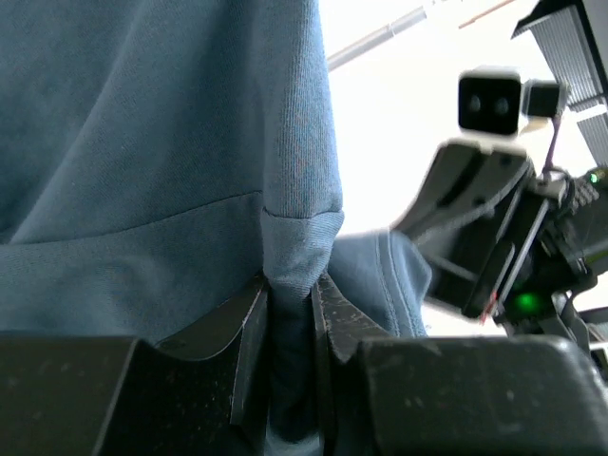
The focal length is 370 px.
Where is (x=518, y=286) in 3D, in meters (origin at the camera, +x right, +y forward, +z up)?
(0.171, 0.298, -0.043)

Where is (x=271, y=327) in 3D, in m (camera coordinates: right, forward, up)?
(-0.011, 0.112, -0.028)

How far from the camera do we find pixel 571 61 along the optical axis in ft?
10.240

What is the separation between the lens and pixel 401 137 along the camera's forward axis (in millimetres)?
733

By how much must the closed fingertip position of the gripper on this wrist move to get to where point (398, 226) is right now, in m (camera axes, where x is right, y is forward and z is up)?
(0.054, 0.046, 0.020)

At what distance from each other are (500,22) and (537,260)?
1523 millimetres

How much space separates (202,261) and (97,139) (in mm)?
59

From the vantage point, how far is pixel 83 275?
14.6 cm

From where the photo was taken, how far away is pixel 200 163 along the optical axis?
139 millimetres

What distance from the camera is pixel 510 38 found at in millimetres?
1658

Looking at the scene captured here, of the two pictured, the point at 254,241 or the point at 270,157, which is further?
the point at 254,241

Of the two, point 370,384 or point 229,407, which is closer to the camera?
point 370,384

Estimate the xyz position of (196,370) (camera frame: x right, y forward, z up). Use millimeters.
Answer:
(-13, 44, -16)

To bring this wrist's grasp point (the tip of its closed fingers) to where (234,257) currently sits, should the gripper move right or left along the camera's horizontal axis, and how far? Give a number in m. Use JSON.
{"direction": "left", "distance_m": 0.022}

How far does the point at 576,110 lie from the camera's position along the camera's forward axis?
316.1 centimetres

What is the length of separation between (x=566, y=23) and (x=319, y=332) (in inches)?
162.57

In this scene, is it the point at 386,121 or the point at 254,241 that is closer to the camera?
the point at 254,241

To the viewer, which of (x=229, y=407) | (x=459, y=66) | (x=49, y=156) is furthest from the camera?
(x=459, y=66)

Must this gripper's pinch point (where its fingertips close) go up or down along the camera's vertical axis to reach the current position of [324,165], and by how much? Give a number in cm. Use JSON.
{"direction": "up", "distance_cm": 3.6}

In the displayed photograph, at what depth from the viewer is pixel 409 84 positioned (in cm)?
71.1

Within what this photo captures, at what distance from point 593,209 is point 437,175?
119 mm

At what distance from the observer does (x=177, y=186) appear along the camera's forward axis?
0.463 ft

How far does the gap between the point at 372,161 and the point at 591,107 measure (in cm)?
340.4

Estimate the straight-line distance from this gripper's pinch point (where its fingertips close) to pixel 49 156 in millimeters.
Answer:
117

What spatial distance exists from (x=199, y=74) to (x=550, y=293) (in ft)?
0.962

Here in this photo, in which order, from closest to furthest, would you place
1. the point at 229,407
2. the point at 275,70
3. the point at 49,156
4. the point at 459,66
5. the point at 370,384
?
the point at 370,384 → the point at 229,407 → the point at 275,70 → the point at 49,156 → the point at 459,66

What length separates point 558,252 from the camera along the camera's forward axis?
0.899ft
